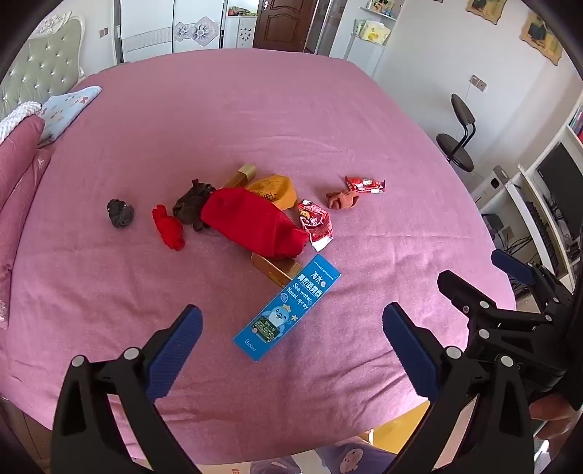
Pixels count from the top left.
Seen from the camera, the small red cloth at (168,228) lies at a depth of 35.5 cm.
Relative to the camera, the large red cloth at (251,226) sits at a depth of 36.0 cm.
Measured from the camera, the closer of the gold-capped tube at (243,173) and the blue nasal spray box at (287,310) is the blue nasal spray box.
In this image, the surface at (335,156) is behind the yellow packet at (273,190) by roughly 15.6 cm.
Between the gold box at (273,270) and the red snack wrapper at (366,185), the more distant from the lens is the red snack wrapper.
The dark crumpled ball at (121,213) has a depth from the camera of 36.1 cm.
